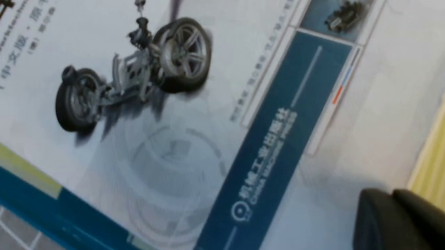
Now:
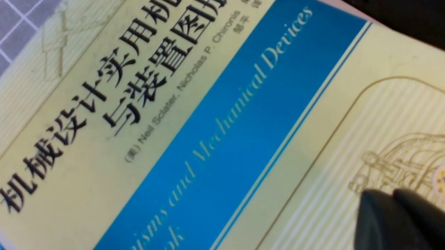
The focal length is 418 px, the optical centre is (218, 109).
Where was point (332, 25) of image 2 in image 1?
out of view
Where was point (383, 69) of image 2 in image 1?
out of view
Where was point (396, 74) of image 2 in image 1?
out of view
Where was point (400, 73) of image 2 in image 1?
out of view
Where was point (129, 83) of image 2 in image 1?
out of view
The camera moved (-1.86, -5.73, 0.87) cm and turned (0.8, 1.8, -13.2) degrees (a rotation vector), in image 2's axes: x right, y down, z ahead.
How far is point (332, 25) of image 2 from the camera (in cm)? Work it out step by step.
Match in image 1: out of view, so can't triangulate
Depth ≈ 18.9 cm
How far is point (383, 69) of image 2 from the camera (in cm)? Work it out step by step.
Match in image 1: out of view, so can't triangulate
Depth ≈ 17.4 cm
